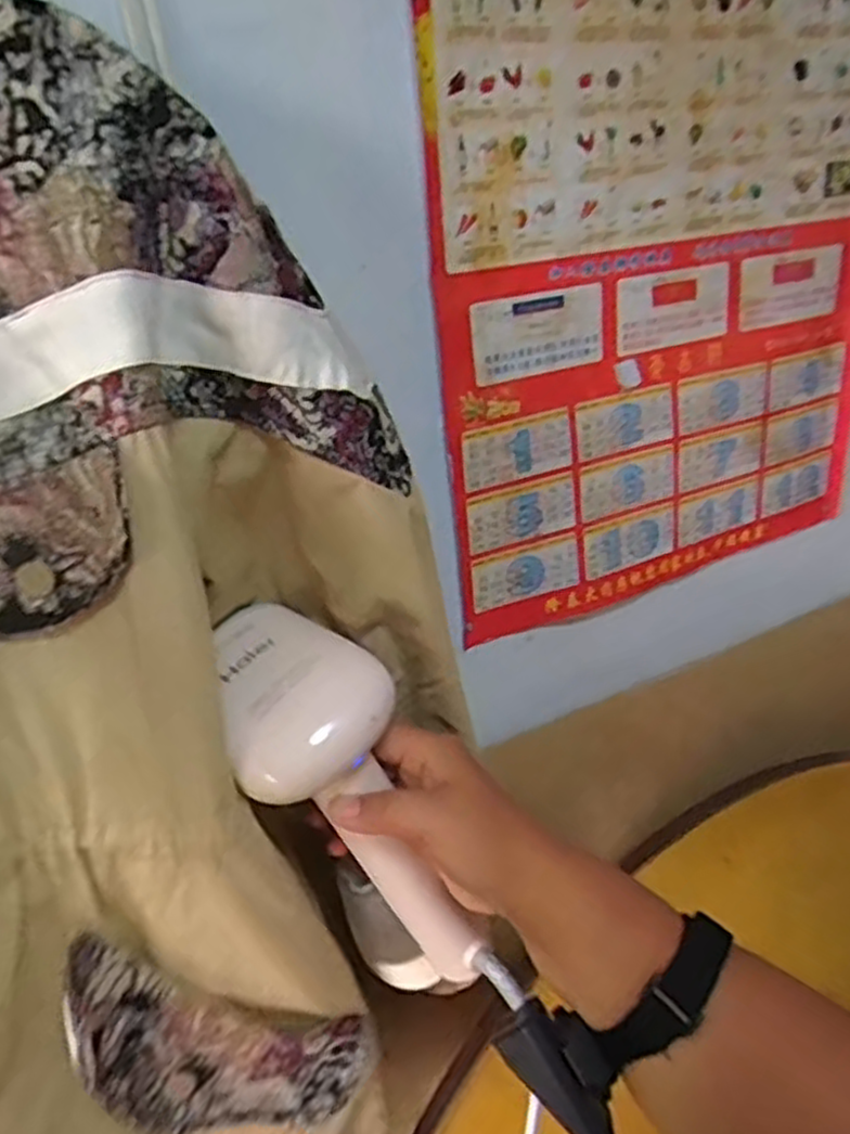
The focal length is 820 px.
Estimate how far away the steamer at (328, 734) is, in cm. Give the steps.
Edges: (318, 623), (443, 978)
Real size ~ 21.3 cm
Size in pixels = sqrt((443 - 318)**2 + (978 - 623)**2) = 376 px
Depth = focal length * real size / size in pixels = 820 * 21.3 / 376 = 46.5 cm
